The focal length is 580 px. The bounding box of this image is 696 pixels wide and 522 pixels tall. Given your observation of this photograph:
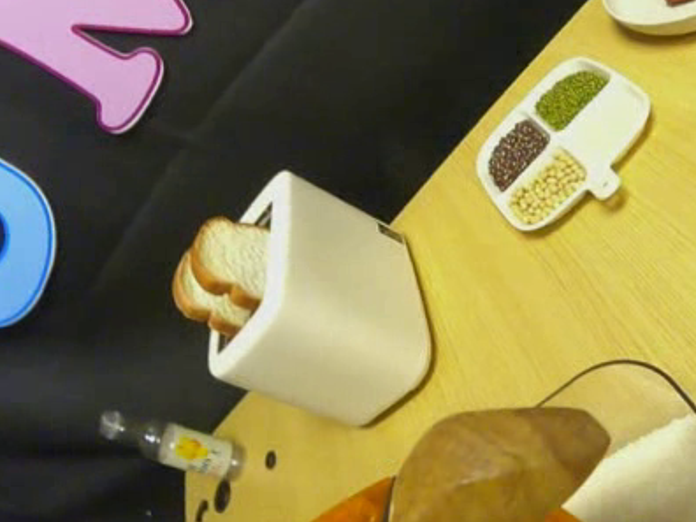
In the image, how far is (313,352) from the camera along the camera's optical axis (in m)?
0.430

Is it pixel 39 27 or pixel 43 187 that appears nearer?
pixel 39 27

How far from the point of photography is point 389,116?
0.678 meters

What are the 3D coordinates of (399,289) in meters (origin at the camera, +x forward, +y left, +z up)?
(0.497, -0.045, -0.028)

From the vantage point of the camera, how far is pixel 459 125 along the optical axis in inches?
27.37

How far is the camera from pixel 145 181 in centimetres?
66.7

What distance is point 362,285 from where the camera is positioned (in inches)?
18.18

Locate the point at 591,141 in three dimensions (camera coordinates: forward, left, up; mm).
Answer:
(413, -193, 108)

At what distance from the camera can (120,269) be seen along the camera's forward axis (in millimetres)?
719

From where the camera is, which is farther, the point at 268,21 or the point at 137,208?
the point at 137,208

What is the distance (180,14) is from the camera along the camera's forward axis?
57.5 centimetres

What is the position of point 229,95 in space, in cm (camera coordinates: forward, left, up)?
(63.4, 14.5, 21.7)

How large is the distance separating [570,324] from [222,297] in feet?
0.874

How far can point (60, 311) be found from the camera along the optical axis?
74.5 cm

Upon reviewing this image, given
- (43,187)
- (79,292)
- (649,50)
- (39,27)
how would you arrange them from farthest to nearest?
(79,292) > (43,187) > (39,27) > (649,50)

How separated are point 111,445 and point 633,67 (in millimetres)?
909

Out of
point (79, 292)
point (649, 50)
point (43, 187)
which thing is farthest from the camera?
point (79, 292)

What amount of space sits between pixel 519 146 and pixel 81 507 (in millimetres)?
901

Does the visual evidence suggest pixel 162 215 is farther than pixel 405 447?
Yes

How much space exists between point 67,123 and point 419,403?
1.761ft

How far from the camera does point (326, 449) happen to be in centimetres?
55.4

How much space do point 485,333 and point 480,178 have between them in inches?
7.29

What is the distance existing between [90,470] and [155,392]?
200 millimetres
